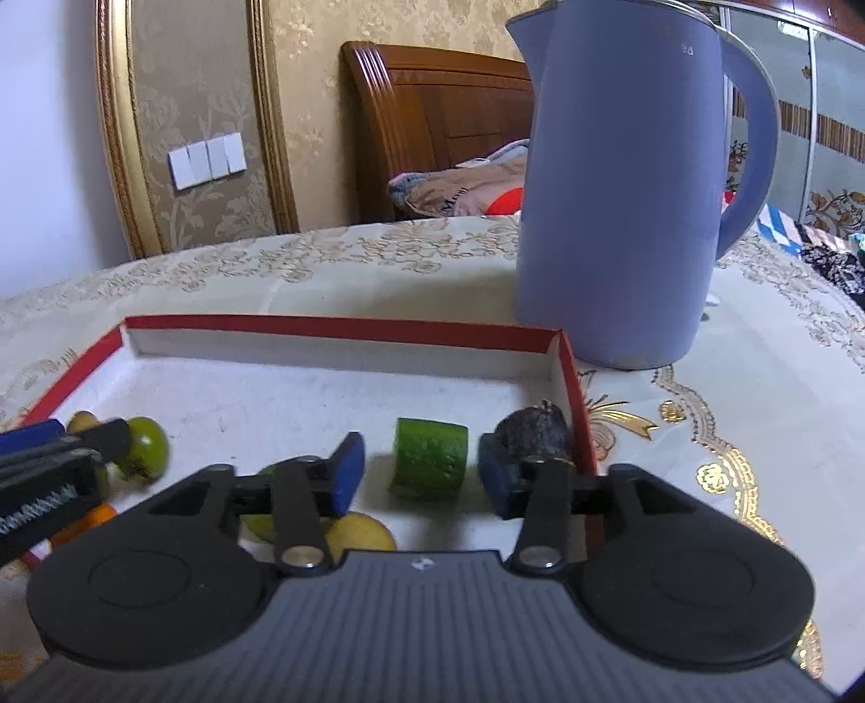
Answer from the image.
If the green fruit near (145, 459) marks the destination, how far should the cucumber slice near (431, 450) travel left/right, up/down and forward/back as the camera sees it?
left by 14.2 centimeters, down by 1.9 centimeters and forward by 1.6 centimeters
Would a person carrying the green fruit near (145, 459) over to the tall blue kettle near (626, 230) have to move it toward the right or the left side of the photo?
right
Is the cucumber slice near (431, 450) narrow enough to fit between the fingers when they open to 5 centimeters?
yes
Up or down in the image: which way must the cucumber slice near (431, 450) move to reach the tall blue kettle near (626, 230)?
up
